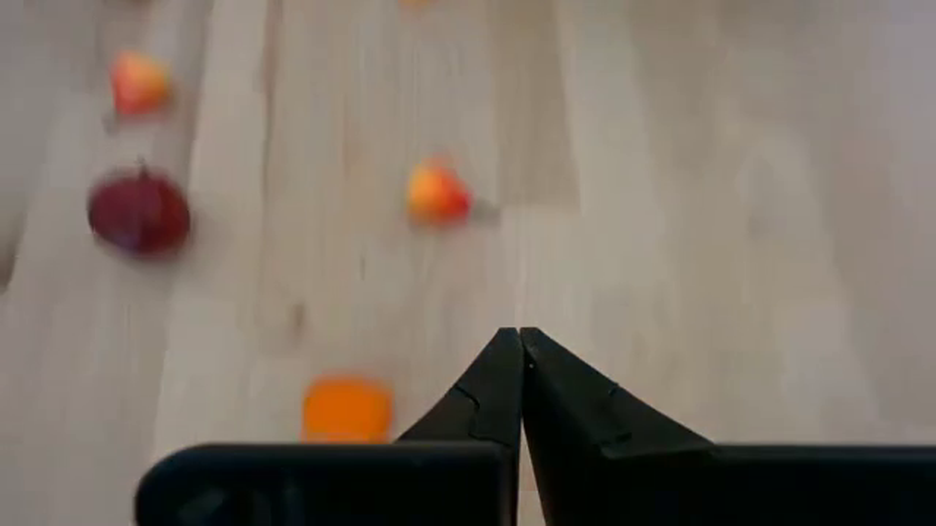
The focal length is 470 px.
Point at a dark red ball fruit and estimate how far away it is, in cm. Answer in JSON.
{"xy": [138, 203], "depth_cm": 23.6}
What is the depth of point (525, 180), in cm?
27.9
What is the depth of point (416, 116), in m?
0.29
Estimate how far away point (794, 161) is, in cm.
28.1
